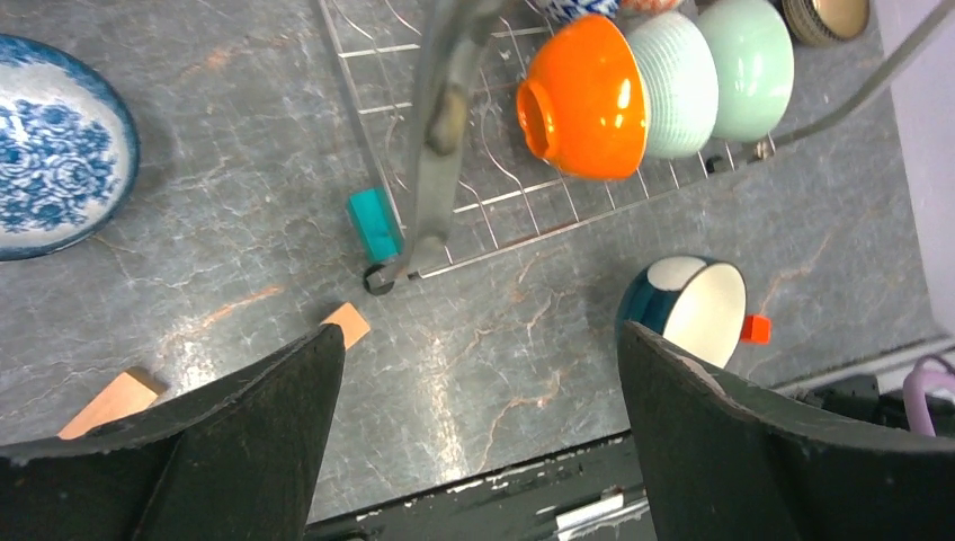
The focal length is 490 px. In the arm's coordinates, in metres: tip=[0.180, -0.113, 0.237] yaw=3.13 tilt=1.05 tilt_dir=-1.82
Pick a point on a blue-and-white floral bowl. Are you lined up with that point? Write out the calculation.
Blue-and-white floral bowl: pixel (68, 129)
Spot straight below the gripper: (365, 334)
Offset right in the picture ~ -0.182 m
Offset up in the picture ~ 0.126 m
Picture right, in the arm's axes = (cos(yaw), sin(yaw)) = (cos(3.13), sin(3.13)) = (-1.000, 0.012)
Picture up, in the arm's axes = (-sin(yaw), cos(yaw)) = (-0.012, -1.000)
Move = offset right * picture right + offset up * picture up = -0.182 * (-1.000, 0.012) + 0.126 * (-0.012, -1.000) = (0.180, -0.128) m
New position = tip + move = (0.180, -0.113) + (0.180, -0.128) = (0.360, -0.241) m
Length of the move = sqrt(0.180**2 + (-0.128)**2) = 0.221 m
Lined up (within 0.02 m)? 0.221 >= 0.02, so no
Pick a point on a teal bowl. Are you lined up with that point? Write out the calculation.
Teal bowl: pixel (741, 25)
Spot straight below the gripper: (365, 334)
Offset right in the picture ~ 0.249 m
Offset up in the picture ~ 0.224 m
Picture right, in the arm's axes = (cos(yaw), sin(yaw)) = (cos(3.13), sin(3.13)) = (-1.000, 0.012)
Picture up, in the arm's axes = (-sin(yaw), cos(yaw)) = (-0.012, -1.000)
Move = offset right * picture right + offset up * picture up = 0.249 * (-1.000, 0.012) + 0.224 * (-0.012, -1.000) = (-0.252, -0.221) m
New position = tip + move = (0.180, -0.113) + (-0.252, -0.221) = (-0.072, -0.334) m
Length of the move = sqrt((-0.252)**2 + (-0.221)**2) = 0.335 m
Lined up (within 0.02 m)? 0.335 >= 0.02, so no
